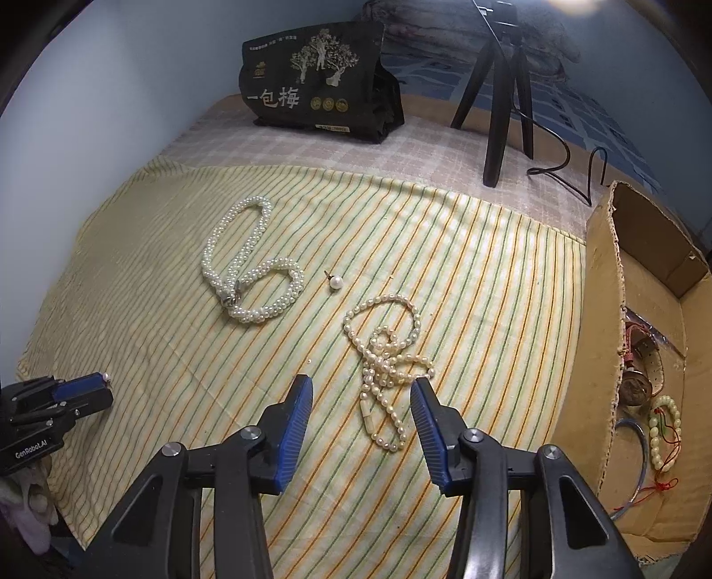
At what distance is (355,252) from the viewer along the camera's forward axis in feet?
0.618

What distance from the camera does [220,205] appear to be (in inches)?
9.16

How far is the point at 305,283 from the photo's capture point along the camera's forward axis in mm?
180

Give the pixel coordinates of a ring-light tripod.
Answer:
[501,98]

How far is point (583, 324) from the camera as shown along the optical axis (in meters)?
0.140

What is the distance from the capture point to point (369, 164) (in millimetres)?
242

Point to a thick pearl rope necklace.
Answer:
[249, 285]

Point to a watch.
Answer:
(641, 379)

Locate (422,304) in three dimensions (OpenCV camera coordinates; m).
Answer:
(0.039, -0.003, 0.165)

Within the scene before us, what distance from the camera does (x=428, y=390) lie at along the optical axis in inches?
3.97

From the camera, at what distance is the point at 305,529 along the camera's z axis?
0.110 m

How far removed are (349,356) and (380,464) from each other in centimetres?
6.3

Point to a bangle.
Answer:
(639, 463)

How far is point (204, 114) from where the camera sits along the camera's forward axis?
15.62 inches

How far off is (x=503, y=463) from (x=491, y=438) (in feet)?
0.038

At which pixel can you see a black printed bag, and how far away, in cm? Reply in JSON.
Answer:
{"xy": [318, 85], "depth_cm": 23.2}

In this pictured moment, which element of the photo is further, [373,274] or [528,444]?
[373,274]

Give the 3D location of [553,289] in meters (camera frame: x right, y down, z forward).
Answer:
(0.141, -0.015, 0.161)

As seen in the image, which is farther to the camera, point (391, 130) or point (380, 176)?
point (391, 130)

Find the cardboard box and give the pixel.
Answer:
[605,285]

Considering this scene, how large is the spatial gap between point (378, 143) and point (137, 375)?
32.5 centimetres

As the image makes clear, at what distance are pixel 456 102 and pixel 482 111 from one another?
0.269 feet

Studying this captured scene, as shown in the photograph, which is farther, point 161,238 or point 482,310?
point 161,238
